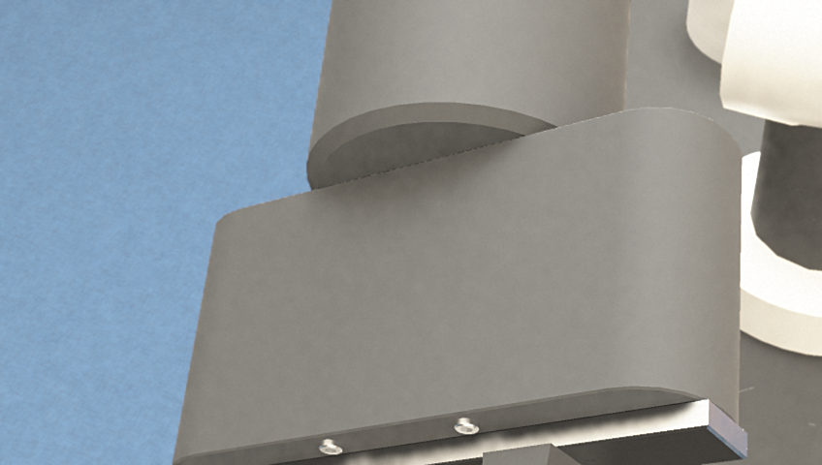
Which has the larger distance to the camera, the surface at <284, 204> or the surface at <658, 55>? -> surface at <658, 55>
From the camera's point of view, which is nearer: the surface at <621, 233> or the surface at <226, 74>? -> surface at <621, 233>
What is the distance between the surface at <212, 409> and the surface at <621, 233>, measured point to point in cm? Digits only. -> 10.3
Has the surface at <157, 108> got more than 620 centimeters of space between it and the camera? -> No.
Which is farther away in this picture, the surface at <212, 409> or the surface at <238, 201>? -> surface at <238, 201>
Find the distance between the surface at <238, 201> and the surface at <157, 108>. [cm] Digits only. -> 24.7
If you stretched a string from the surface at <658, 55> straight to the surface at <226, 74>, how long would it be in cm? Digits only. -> 157.8
